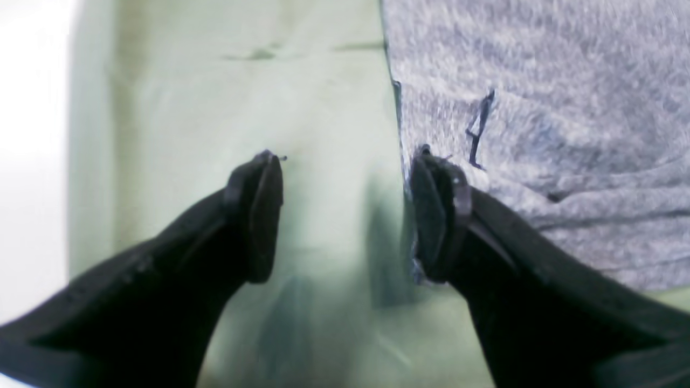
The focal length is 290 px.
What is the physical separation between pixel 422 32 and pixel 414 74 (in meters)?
0.04

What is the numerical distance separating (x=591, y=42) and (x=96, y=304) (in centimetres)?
28.8

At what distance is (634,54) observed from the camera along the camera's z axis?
0.20 m

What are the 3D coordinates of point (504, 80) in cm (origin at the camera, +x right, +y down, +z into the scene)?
(10.2, -7.8, 19.4)

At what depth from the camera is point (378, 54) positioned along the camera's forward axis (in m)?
0.20

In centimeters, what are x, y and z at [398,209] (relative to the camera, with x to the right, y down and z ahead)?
(3.1, 0.8, 19.3)

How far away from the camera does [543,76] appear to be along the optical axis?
0.20 m

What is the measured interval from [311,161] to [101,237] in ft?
0.48

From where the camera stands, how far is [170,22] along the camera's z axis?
0.690ft

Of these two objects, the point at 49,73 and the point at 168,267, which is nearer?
the point at 168,267

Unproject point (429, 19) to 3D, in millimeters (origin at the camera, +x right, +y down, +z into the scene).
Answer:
(56, -126, 206)

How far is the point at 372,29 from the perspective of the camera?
207mm

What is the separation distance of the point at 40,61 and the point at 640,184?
41.4 cm

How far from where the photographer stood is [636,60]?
198 millimetres

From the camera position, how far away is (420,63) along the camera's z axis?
0.20 meters

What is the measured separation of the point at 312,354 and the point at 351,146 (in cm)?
13.6

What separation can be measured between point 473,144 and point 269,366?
192 millimetres

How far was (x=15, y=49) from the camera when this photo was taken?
206 millimetres

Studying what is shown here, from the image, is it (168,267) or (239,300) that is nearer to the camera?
(168,267)

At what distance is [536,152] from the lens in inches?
7.31

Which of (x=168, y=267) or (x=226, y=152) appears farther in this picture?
(x=226, y=152)
